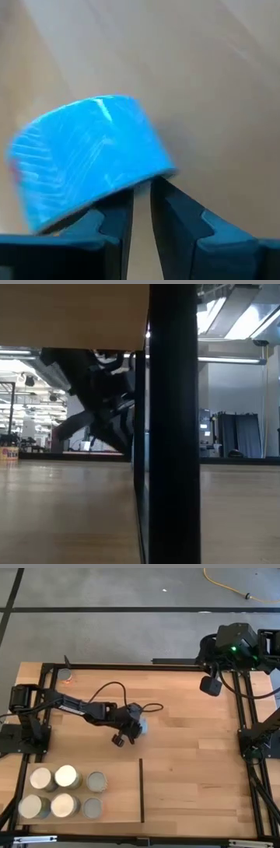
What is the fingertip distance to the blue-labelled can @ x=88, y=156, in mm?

33

